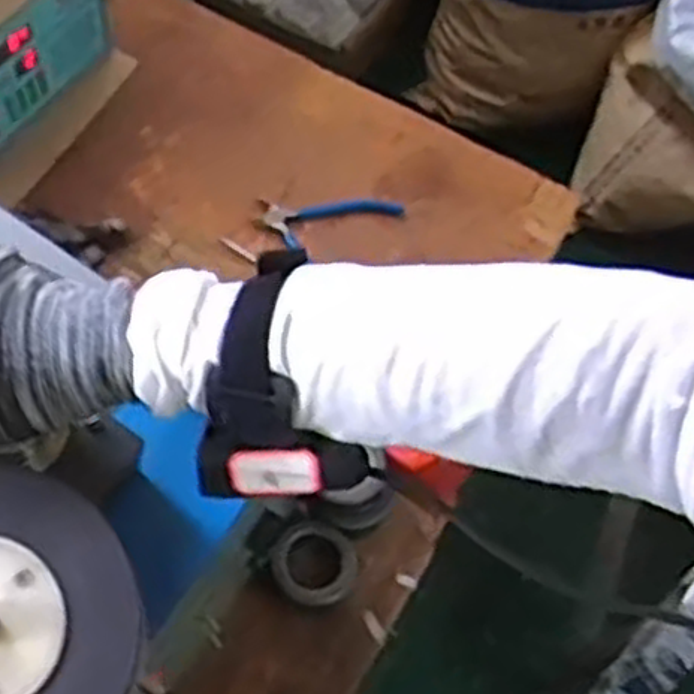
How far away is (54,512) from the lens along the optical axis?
41.9cm

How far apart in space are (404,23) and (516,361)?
158.4cm

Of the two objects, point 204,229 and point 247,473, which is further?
point 204,229

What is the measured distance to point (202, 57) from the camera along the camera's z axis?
41.87 inches

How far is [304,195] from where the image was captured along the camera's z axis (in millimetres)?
1010

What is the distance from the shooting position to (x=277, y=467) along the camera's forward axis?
1.438 feet

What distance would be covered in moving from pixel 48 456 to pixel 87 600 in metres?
0.206

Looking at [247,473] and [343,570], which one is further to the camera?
[343,570]

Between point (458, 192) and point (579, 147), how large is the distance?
92.1 cm

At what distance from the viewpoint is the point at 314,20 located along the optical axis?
5.719ft

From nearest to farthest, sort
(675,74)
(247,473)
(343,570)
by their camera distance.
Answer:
(247,473), (343,570), (675,74)

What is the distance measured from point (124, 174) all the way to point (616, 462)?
2.461 ft

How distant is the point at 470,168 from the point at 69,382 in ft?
2.256

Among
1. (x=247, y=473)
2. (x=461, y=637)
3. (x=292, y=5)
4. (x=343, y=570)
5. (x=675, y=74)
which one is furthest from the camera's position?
(x=292, y=5)

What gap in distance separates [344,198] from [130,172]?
21.9 centimetres

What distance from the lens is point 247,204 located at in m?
0.994

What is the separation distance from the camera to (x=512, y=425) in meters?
0.369

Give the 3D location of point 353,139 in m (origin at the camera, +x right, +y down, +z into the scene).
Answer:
(0.005, -0.208, 1.021)

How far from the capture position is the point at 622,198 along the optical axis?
1.770m

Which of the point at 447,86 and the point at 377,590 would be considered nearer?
the point at 377,590

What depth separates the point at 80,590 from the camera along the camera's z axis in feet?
1.363

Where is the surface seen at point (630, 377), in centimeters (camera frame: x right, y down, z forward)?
(9.0, 0.9, 34.5)

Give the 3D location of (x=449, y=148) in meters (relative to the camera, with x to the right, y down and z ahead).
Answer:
(0.099, -0.197, 1.023)
